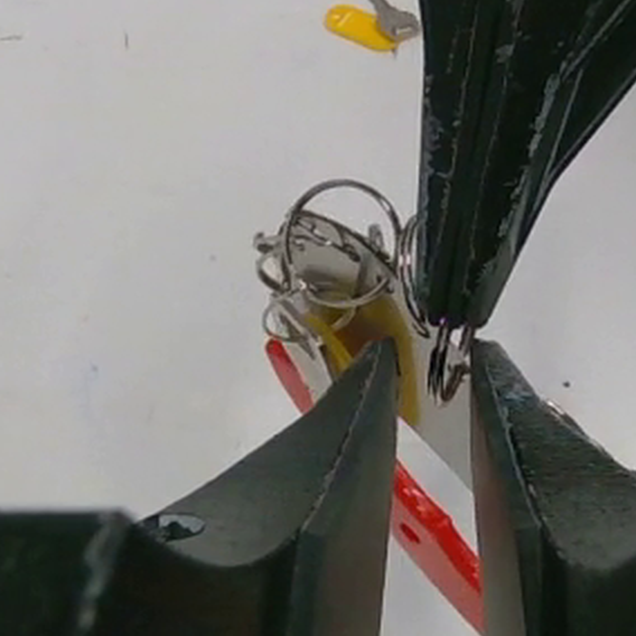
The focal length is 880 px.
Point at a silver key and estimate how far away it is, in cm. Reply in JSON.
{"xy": [397, 23], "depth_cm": 52.3}
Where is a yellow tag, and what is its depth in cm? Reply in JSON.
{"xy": [348, 21], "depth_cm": 52.4}
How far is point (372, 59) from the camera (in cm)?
51.1
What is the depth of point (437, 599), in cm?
36.3
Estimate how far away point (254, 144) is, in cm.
47.9
